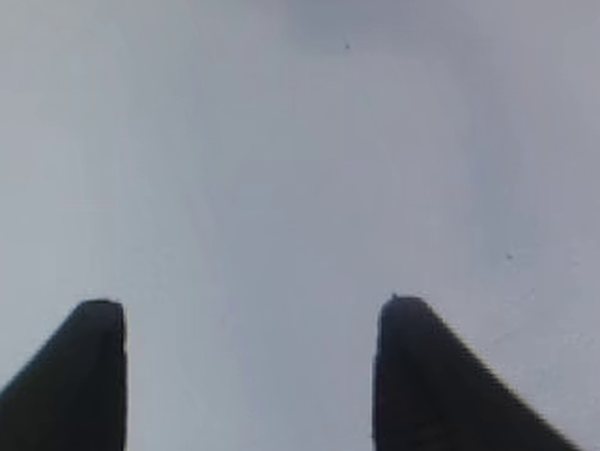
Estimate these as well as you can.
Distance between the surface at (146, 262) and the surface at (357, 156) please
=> Straight line: 8.8 cm.
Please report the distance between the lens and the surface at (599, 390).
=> 36.6 cm, roughly.
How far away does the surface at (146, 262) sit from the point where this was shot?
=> Its depth is about 33.4 cm.
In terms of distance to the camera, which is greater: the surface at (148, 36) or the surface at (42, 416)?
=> Farther: the surface at (148, 36)
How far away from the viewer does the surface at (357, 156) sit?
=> Roughly 34.8 cm from the viewpoint.
